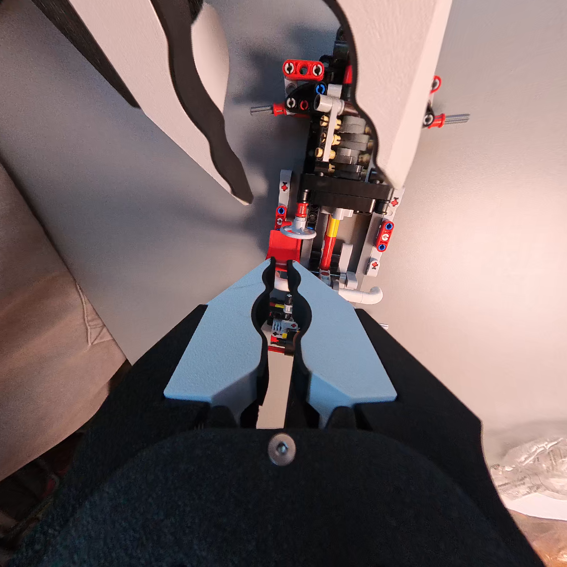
1. What's the range from the camera to the spot at 63,2? Give it in millimeters. Answer in a sentence.
The depth at the spot at 63,2 is 65mm.
2. Give me the range from the camera to the spot at 168,169. Give it in millimeters. Answer in a sentence.
The image puts the spot at 168,169 at a depth of 196mm.
3. What's the straight distance from the steering wheel at 299,231 over to the red seat at 283,245? Give it in millimeters. Answer in a sentence.
Going straight from the steering wheel at 299,231 to the red seat at 283,245 covers 26mm.
